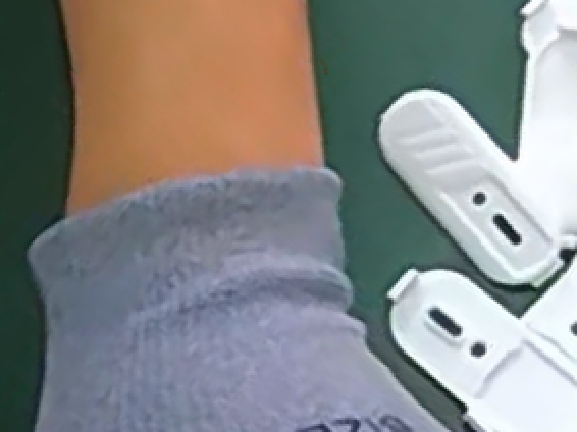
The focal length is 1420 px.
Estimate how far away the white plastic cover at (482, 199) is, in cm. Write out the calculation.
Endpoints: (395, 100), (549, 277)
Real span ≈ 5.0 cm
Span in pixels = sqrt((549 - 395)^2 + (277 - 100)^2) = 235 px
Depth = focal length * real span / span in pixels = 1420 * 5.0 / 235 = 30.2 cm
